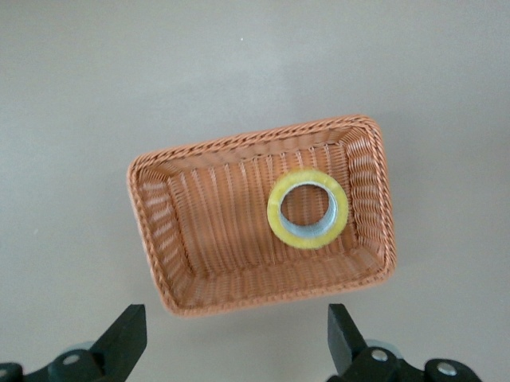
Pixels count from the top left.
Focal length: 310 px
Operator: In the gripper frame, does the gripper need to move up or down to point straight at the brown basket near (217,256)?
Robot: down
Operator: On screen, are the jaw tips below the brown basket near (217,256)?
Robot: yes
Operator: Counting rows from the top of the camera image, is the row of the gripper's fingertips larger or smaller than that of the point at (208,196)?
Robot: larger
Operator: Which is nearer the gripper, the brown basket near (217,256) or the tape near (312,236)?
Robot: tape
